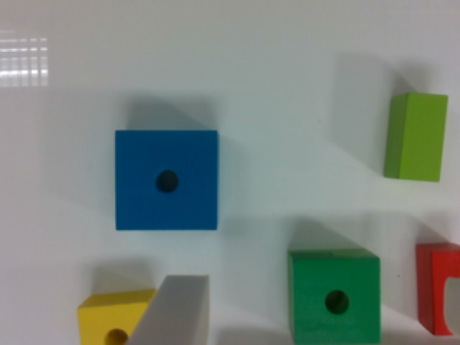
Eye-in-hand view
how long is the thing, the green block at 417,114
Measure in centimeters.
5.7 centimeters or so.
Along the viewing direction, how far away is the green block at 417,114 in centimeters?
Approximately 30.1 centimeters.
